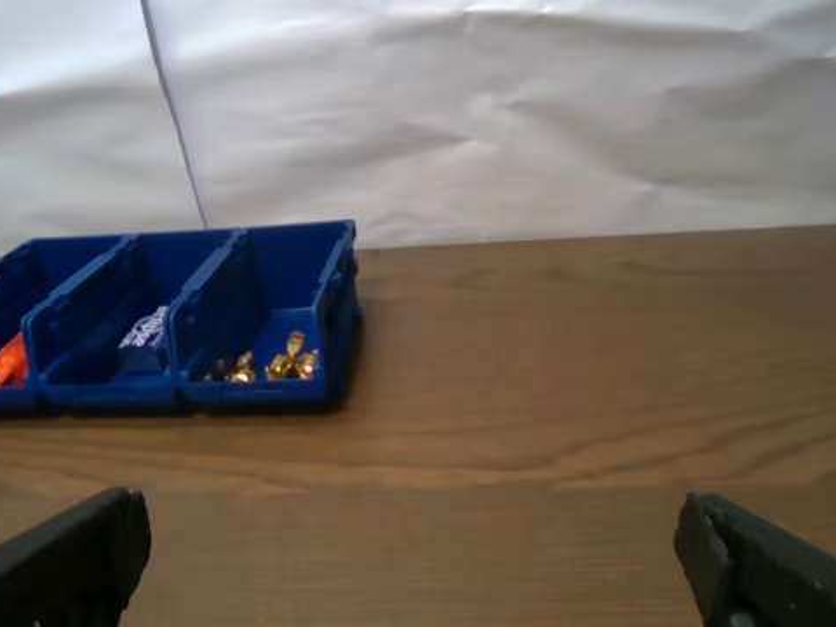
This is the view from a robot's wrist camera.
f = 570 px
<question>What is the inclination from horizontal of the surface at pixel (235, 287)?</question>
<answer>around 88°</answer>
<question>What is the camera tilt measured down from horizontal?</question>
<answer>around 30°</answer>
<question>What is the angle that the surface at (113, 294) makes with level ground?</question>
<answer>around 88°</answer>
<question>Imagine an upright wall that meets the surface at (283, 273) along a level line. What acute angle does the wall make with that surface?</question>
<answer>around 5°</answer>
